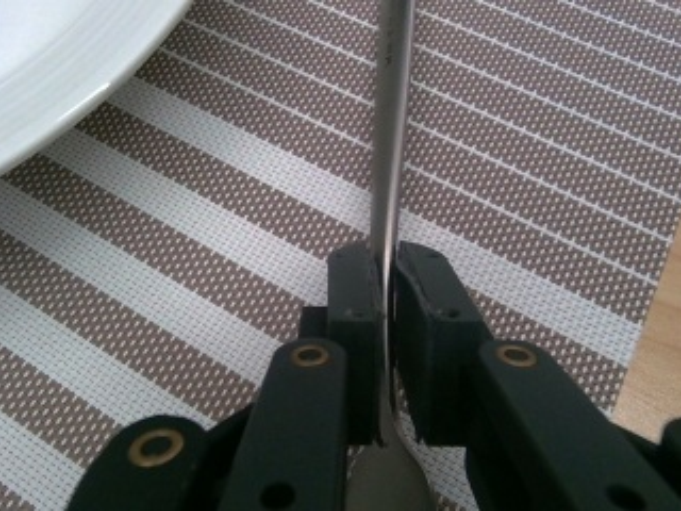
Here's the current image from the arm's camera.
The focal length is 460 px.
Work out how far the point at (x=58, y=390) is from the camera's viewpoint.
10.8 cm
The point at (x=467, y=279) is how far from the camera?
11.6 cm
What's the depth to the point at (x=545, y=228)?
12.0 cm
What's the camera's distance to the point at (x=45, y=252)?
12.0 cm
